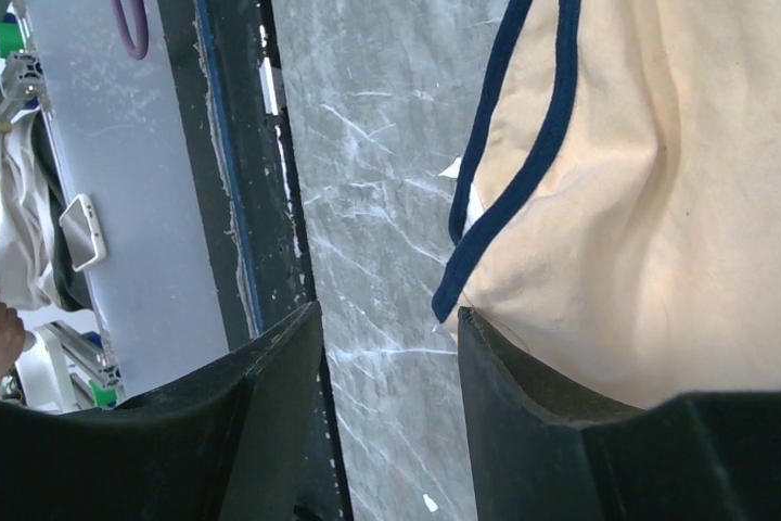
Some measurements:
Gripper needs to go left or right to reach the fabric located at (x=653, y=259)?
right
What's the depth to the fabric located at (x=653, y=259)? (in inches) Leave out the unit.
5.1
